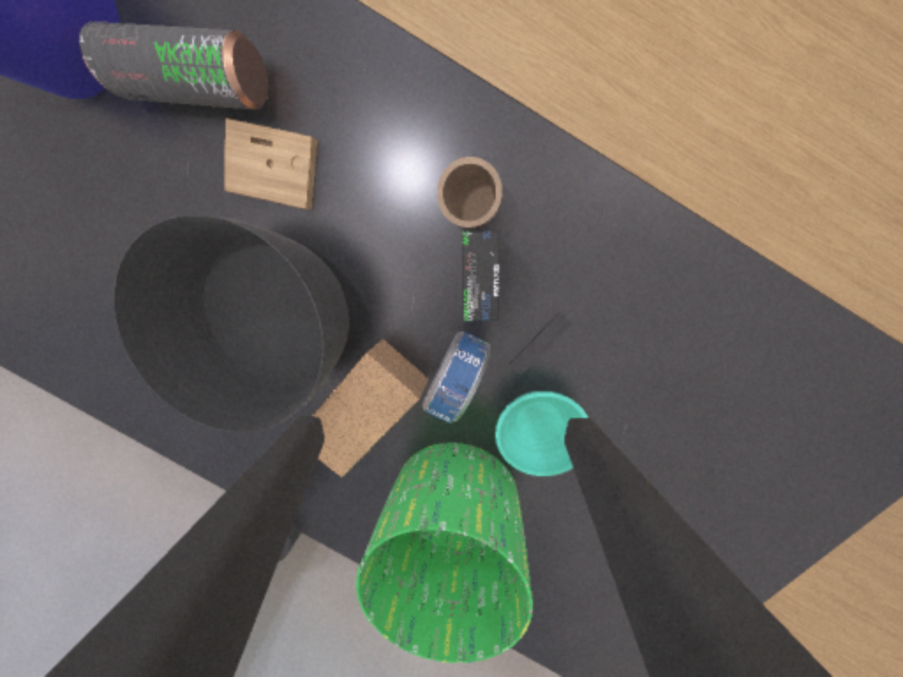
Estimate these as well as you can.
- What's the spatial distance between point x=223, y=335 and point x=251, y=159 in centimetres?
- approximately 19.5 cm
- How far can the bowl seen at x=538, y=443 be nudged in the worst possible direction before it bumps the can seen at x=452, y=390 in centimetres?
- approximately 4.2 cm
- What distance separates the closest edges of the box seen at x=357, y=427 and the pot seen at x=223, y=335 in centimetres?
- approximately 1.2 cm
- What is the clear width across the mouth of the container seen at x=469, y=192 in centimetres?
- approximately 4.3 cm
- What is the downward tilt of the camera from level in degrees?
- approximately 73 degrees
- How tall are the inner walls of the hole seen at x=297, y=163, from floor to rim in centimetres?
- approximately 0.3 cm
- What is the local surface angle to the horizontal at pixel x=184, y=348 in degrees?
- approximately 80 degrees
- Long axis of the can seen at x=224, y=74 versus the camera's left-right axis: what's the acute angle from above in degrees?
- approximately 6 degrees
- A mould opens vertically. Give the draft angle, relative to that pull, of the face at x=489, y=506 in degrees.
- approximately 1 degree
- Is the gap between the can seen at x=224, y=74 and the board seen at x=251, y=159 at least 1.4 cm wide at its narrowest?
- no
